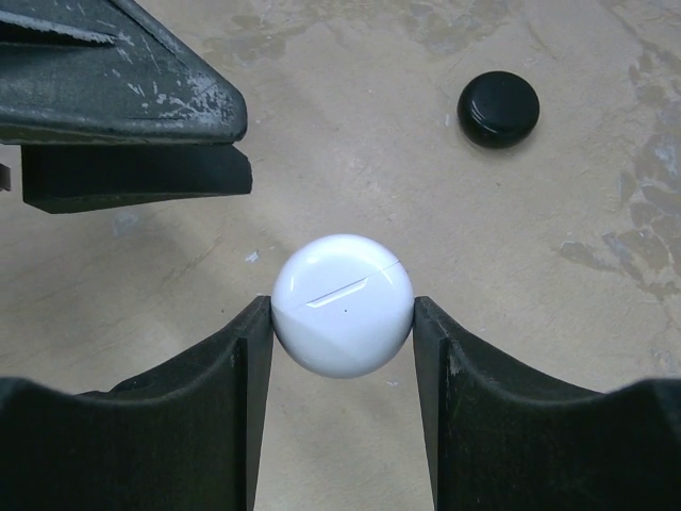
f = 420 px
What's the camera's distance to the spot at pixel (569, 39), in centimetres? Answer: Maybe 28 cm.
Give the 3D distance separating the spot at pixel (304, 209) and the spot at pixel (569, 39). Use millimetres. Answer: Somewhere around 217 mm.
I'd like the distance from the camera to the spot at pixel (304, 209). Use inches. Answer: The depth is 10 in.
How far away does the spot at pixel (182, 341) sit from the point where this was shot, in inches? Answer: 9 in.
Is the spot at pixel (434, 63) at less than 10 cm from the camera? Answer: No
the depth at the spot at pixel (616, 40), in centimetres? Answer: Around 28 cm.
